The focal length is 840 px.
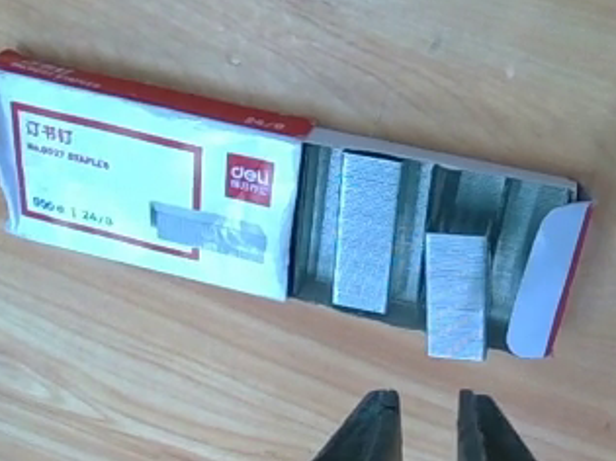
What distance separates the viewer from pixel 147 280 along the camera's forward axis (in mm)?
210

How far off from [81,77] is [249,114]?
0.118 ft

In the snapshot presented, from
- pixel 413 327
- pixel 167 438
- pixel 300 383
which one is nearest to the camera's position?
pixel 413 327

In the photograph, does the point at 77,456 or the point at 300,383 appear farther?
the point at 77,456

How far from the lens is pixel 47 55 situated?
19.1cm

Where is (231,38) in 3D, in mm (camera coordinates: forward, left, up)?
(177, 14, 38)

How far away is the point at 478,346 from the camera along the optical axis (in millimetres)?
173

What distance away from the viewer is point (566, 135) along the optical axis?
163 millimetres

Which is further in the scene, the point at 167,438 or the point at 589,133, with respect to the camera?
the point at 167,438

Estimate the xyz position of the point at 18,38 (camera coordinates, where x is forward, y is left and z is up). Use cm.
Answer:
(19.2, 6.0, 4.0)

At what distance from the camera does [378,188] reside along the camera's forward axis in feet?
0.559

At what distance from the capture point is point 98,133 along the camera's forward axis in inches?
7.17

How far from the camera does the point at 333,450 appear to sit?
4.32 inches

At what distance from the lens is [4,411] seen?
0.808 feet

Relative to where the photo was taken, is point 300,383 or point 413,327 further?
point 300,383

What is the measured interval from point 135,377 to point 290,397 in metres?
0.042

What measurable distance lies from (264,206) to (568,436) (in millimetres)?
91

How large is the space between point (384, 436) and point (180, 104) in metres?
0.090

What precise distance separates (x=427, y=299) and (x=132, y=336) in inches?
3.25

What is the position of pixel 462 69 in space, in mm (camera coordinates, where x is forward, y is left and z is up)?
(164, -30, 31)

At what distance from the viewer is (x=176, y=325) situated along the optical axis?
0.702ft

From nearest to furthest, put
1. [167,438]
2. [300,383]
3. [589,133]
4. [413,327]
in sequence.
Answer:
[589,133] → [413,327] → [300,383] → [167,438]

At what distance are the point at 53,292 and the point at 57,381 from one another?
2.9 centimetres
